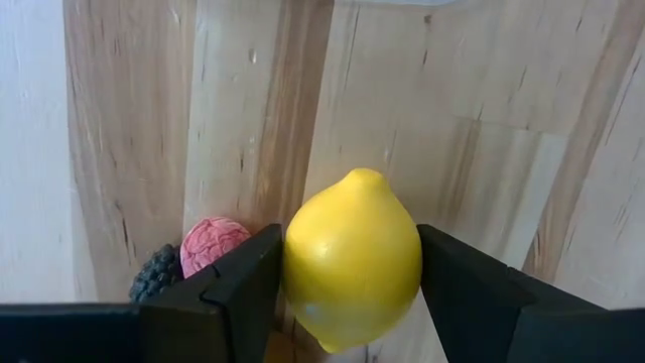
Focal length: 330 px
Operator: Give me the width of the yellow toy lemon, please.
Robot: Approximately 0.043 m.
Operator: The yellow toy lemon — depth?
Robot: 0.087 m, roughly.
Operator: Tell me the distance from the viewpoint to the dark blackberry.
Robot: Depth: 0.117 m.
